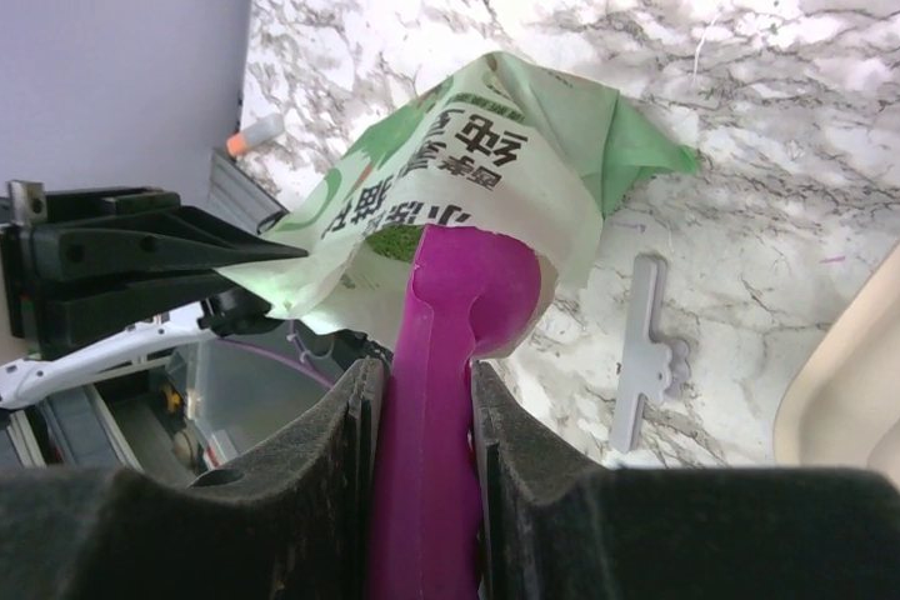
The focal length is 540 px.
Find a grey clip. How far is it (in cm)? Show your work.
Pixel: (653, 375)
Edge pixels: (623, 351), (685, 360)
Span in pixels = sqrt((685 - 623)^2 + (360 - 351)^2) = 63 px
Actual span ≈ 4.2 cm
Depth = focal length * actual span / span in pixels = 540 * 4.2 / 63 = 36.0 cm
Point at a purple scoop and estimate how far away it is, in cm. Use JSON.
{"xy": [476, 269], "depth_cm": 15.5}
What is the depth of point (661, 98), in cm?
34.9
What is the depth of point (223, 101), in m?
0.745
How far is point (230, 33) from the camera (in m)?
0.702
